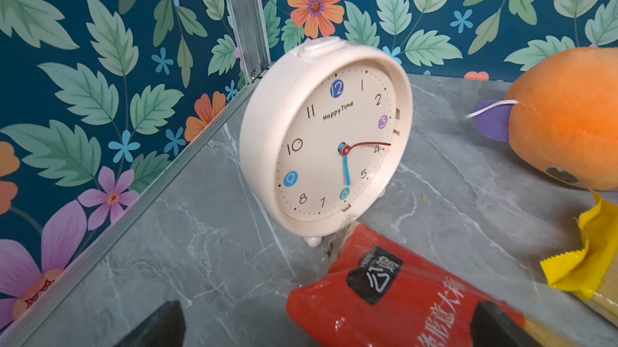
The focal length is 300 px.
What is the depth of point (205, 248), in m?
0.22
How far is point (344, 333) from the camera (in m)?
0.14
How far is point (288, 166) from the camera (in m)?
0.17
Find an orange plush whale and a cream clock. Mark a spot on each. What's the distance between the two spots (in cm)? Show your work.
Orange plush whale: at (604, 118), depth: about 19.0 cm
Cream clock: at (327, 116), depth: about 17.9 cm
Difference in the image plane: about 17.9 cm
Depth difference = 19.0 - 17.9 = 1.1 cm
Total distance = sqrt(difference in the image plane^2 + depth difference^2) = sqrt(17.9^2 + 1.1^2) = 17.9 cm
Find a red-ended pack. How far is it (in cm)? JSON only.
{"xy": [389, 311], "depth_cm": 14.8}
